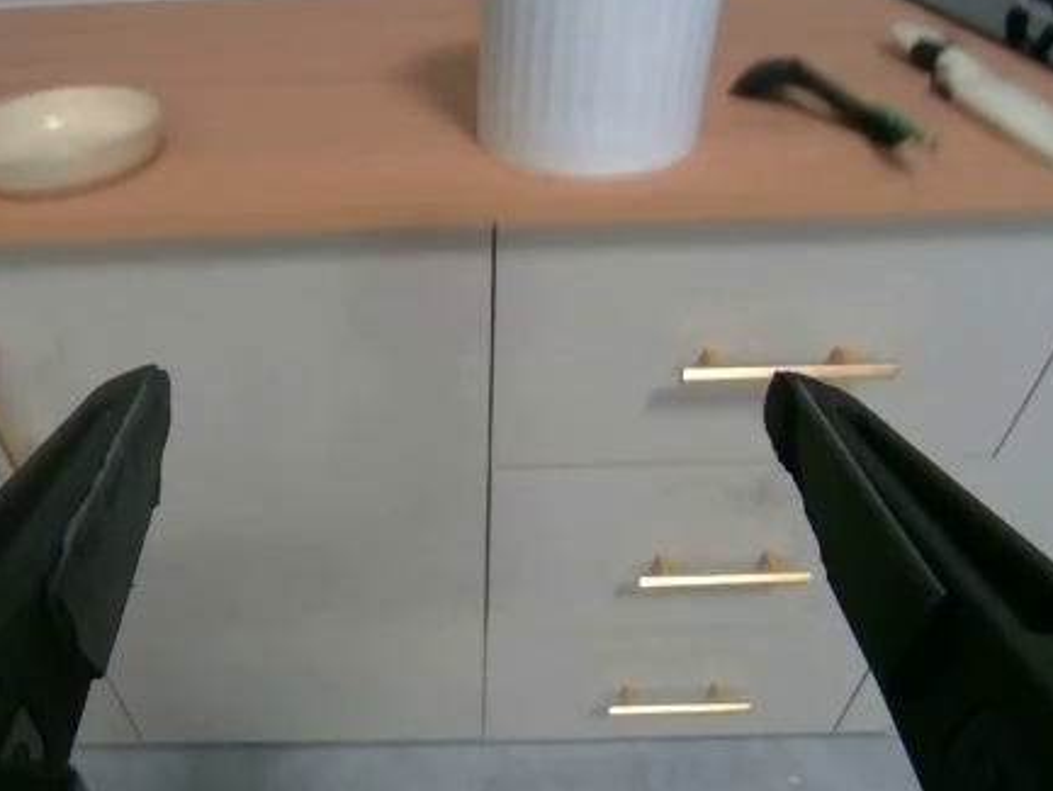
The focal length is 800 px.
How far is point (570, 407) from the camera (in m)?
0.56
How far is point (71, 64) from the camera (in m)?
0.67
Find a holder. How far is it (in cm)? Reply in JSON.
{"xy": [599, 66], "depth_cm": 42.3}
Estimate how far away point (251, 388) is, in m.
0.55
